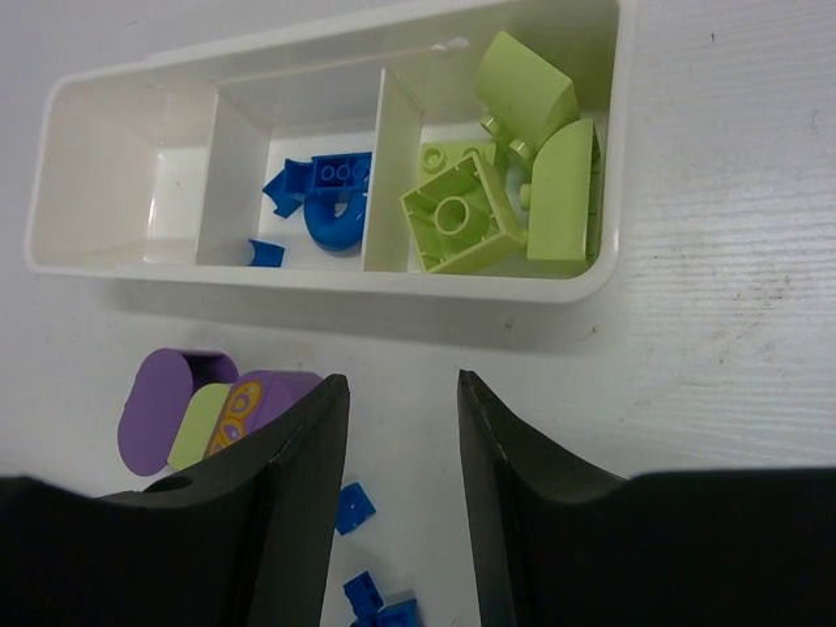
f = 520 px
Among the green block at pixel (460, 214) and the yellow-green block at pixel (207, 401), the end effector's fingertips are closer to the green block.
